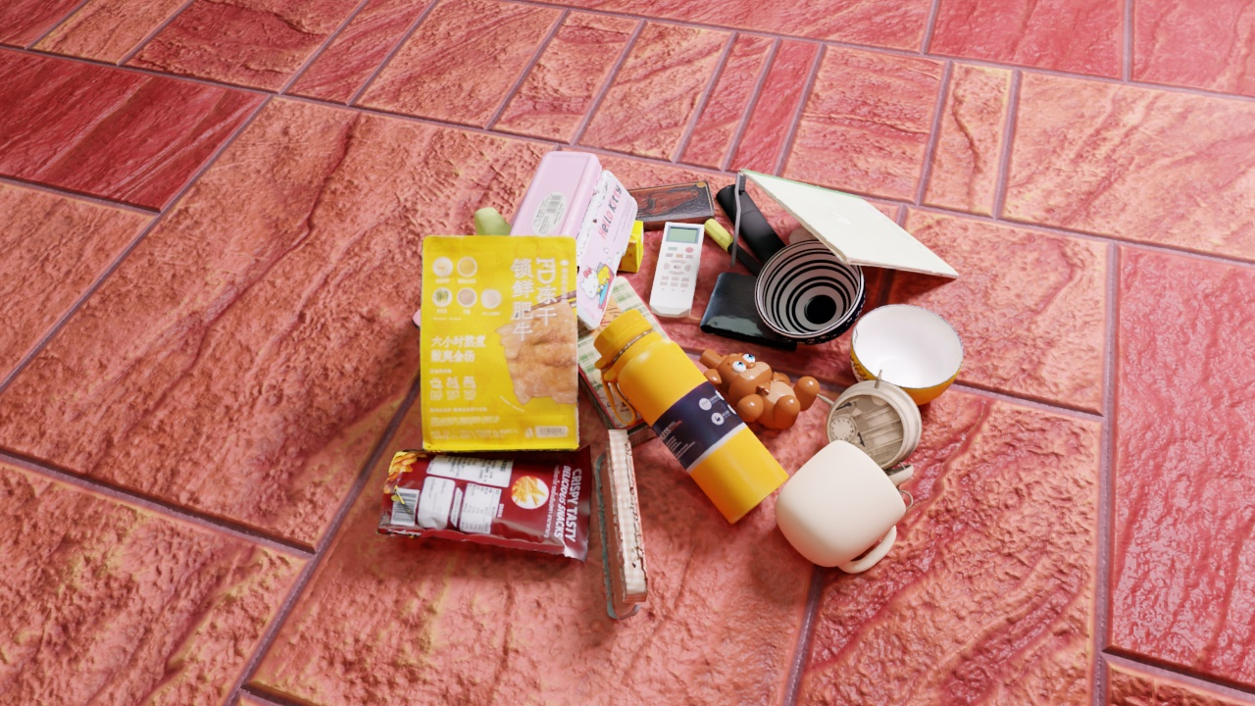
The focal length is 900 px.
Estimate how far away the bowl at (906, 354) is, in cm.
98.2
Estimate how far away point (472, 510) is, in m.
0.886
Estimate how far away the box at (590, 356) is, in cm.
102.4
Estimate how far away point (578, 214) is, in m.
0.992
